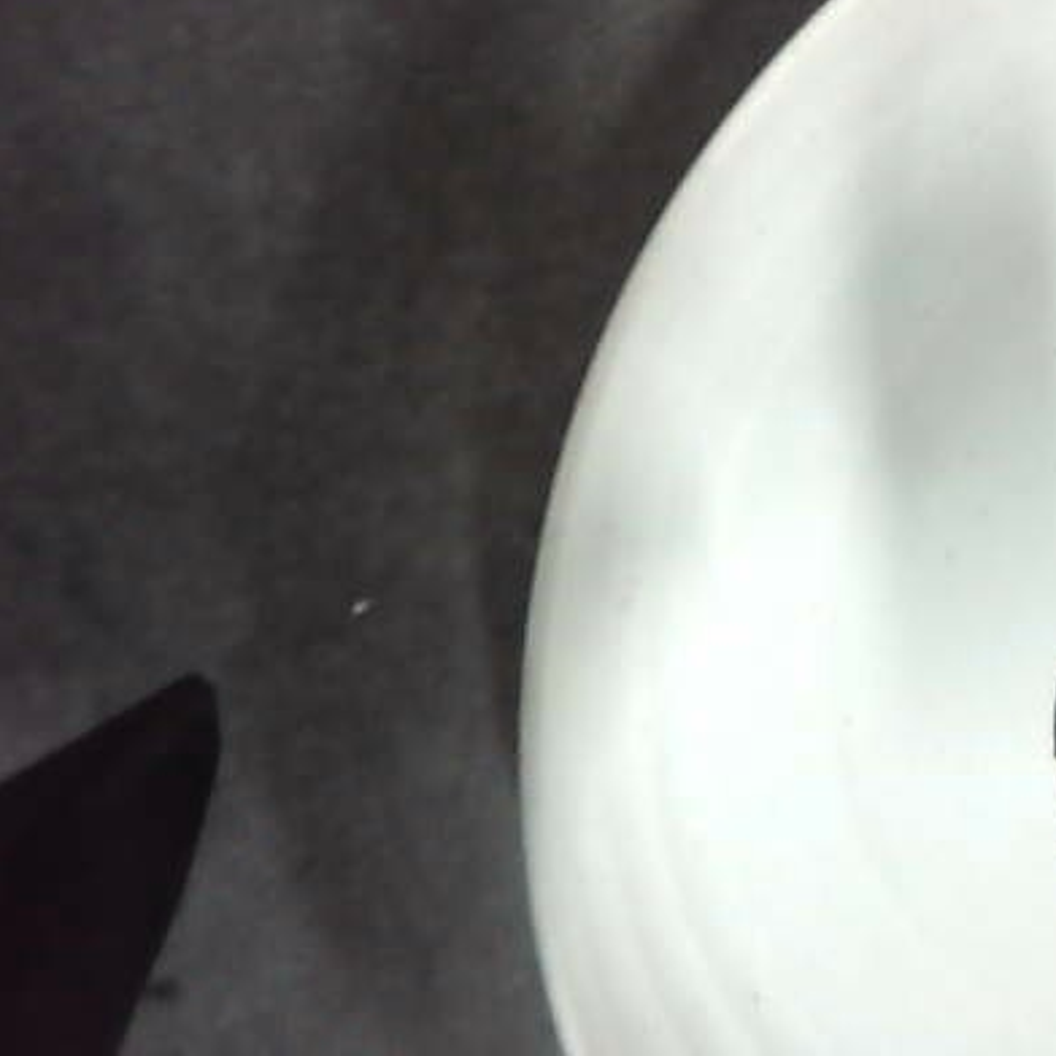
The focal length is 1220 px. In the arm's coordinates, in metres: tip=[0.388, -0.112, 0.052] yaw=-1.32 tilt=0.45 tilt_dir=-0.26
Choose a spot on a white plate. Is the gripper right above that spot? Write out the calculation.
White plate: at (1043, 338)
Going straight down, the gripper lands at: (625, 681)
Gap right in the picture: about 0.059 m
Gap up in the picture: about 0.040 m
Picture right, in the arm's axes = (cos(yaw), sin(yaw)) = (cos(-1.32), sin(-1.32)) = (0.248, -0.969)
Picture up, in the arm's axes = (-sin(yaw), cos(yaw)) = (0.969, 0.248)
Move = gap right * picture right + gap up * picture up = 0.059 * (0.248, -0.969) + 0.040 * (0.969, 0.248) = (0.053, -0.047) m
Goal = tip + move = (0.388, -0.112) + (0.053, -0.047) = (0.441, -0.159) m
Length of the move = sqrt(0.053^2 + (-0.047)^2) = 0.071 m
Lined up (within 0.02 m)? 0.071 >= 0.02, so no
